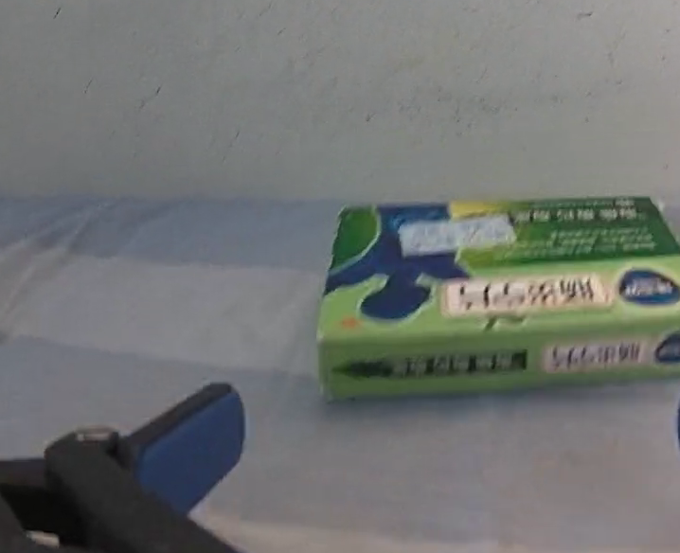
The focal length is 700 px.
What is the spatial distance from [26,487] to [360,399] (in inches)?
7.10

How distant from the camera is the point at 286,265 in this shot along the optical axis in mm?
335

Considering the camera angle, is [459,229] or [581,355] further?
[459,229]

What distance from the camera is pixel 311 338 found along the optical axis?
0.951 feet

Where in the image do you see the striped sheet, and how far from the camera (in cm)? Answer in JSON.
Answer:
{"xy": [8, 324], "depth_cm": 32.9}

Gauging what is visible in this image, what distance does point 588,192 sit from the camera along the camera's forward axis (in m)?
0.336

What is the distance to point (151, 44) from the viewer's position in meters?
0.340

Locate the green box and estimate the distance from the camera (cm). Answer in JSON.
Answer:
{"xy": [517, 300], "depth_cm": 24.1}

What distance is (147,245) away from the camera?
371mm

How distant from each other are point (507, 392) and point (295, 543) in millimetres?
93

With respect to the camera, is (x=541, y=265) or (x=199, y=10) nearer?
(x=541, y=265)

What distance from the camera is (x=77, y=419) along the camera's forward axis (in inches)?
10.64

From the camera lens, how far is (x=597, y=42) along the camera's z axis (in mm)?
289

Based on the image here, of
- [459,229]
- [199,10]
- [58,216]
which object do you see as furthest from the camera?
[58,216]

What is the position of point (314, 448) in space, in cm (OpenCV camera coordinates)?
(-1.0, 6.0, 24.3)

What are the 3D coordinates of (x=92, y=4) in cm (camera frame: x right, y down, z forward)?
(-13.4, -13.7, 33.3)

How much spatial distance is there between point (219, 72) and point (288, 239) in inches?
3.59

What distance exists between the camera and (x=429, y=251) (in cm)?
27.1

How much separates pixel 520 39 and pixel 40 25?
0.840ft
